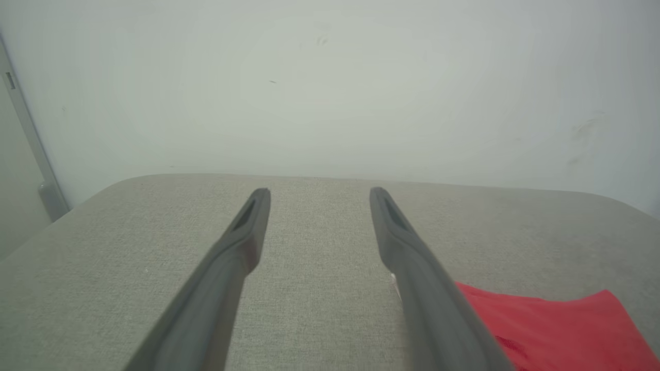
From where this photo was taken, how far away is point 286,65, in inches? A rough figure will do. Roughly 23 in from the viewpoint.
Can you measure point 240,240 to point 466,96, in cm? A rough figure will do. They're about 69 cm apart.
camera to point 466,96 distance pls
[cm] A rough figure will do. Close to 62 cm.
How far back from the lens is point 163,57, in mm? It's 560 mm away.
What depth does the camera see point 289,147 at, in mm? 657 mm, roughly.
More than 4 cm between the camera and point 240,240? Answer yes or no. Yes.
